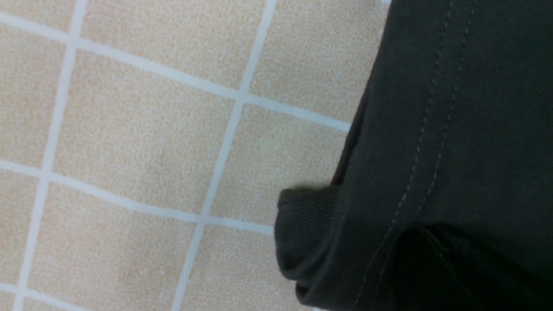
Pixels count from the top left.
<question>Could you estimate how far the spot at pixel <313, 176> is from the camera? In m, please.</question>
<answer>0.123</answer>
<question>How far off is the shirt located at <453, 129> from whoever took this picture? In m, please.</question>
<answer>0.109</answer>
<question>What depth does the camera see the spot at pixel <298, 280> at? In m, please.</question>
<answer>0.121</answer>
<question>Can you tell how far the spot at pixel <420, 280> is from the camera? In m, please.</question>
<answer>0.092</answer>
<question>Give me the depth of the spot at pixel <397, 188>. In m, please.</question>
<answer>0.108</answer>
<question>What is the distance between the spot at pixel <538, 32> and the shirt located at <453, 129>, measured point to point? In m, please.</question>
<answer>0.034</answer>
